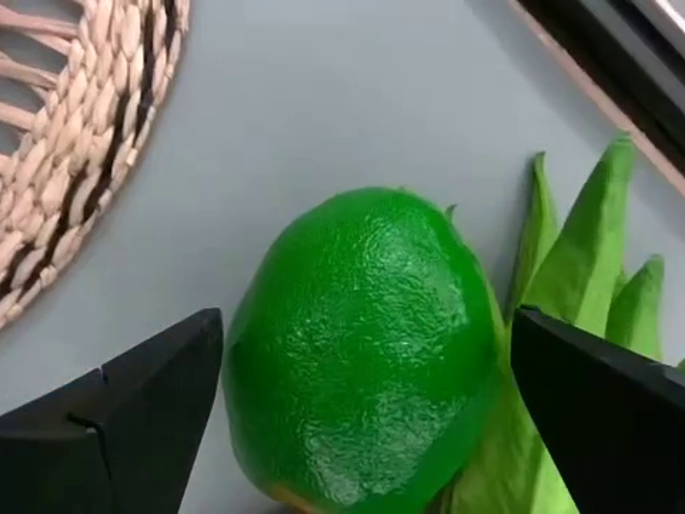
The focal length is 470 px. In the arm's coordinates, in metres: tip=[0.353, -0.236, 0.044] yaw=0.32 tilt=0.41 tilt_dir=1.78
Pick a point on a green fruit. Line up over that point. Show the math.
Green fruit: at (364, 350)
Going straight down, the gripper lands at: (377, 331)
Gap right in the picture ~ -0.004 m
Gap up in the picture ~ -0.004 m
Picture right, in the arm's axes = (cos(yaw), sin(yaw)) = (cos(0.32), sin(0.32)) = (0.949, 0.315)
Picture up, in the arm's axes = (-sin(yaw), cos(yaw)) = (-0.315, 0.949)
Move = gap right * picture right + gap up * picture up = -0.004 * (0.949, 0.315) + (-0.004) * (-0.315, 0.949) = (-0.003, -0.005) m
Goal = tip + move = (0.353, -0.236) + (-0.003, -0.005) = (0.350, -0.241) m
Length of the move = sqrt((-0.003)**2 + (-0.005)**2) = 0.006 m
Lined up before the move (within 0.02 m)? 0.006 < 0.02, so yes
